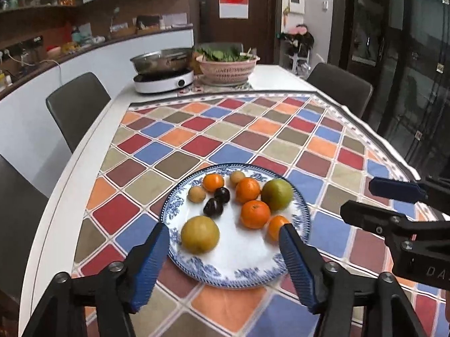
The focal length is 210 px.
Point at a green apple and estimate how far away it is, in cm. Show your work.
Pixel: (276, 194)
Endpoints: (267, 181), (287, 206)
Size in pixels = √((287 − 267)² + (206 − 181)²) = 32 px
Real size ≈ 4.6 cm
Distance from the camera = focal length × real size ÷ size in pixels = 210 × 4.6 ÷ 32 = 30.2 cm
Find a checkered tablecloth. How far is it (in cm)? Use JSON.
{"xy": [260, 135], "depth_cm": 47.5}
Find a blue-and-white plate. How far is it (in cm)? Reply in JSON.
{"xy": [226, 271], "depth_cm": 22.9}
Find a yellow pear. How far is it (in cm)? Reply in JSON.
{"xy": [200, 234], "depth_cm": 23.2}
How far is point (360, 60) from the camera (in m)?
1.58
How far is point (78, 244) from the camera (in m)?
0.25
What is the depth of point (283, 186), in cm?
28.3
